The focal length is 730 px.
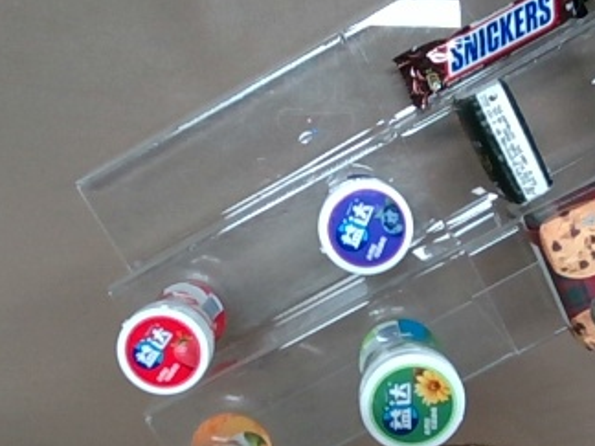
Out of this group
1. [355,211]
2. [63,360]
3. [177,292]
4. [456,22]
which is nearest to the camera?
[355,211]

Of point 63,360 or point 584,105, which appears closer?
point 584,105

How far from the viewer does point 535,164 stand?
41.2 cm

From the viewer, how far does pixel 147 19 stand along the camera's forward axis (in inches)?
22.43

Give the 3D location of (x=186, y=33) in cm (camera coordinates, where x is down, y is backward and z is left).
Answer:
(-13.9, -56.9, 8.1)

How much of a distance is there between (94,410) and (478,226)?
1.132 feet

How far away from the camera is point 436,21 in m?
0.549

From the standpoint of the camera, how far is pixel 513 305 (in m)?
0.543

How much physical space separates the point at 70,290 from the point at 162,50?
0.200 meters

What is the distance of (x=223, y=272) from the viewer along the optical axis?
58.1cm

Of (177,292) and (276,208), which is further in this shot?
(276,208)

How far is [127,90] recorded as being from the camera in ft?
1.884

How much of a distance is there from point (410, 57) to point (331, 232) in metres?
0.133

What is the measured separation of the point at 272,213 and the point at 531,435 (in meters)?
0.283

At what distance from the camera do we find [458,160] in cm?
56.4

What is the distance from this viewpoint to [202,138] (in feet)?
1.870

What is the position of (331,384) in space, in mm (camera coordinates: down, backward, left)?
(129, -574, -27)

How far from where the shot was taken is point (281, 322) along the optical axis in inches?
22.85

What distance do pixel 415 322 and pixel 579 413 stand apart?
23.2 cm

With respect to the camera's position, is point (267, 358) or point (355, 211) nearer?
point (355, 211)

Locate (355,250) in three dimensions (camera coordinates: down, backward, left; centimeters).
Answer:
(1.5, -39.0, -3.1)

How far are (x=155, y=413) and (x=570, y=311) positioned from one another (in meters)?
0.310

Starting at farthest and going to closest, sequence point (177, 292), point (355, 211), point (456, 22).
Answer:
point (456, 22) > point (177, 292) > point (355, 211)
